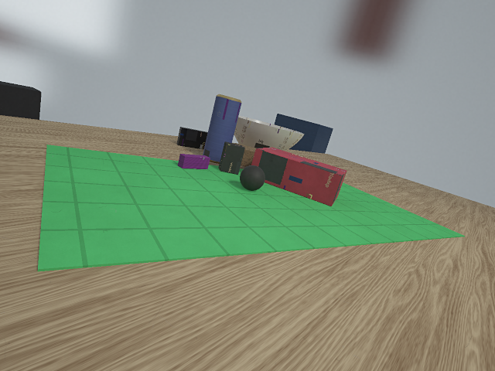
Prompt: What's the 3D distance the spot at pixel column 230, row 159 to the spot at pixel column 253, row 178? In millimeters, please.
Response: 107 millimeters

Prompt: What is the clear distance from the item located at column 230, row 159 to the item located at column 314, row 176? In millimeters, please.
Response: 20 millimeters

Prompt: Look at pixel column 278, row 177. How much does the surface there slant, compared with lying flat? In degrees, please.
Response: 90 deg

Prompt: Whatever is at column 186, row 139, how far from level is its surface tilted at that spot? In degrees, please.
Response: 90 deg

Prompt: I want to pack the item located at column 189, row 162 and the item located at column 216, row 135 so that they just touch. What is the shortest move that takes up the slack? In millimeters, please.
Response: 66 millimeters

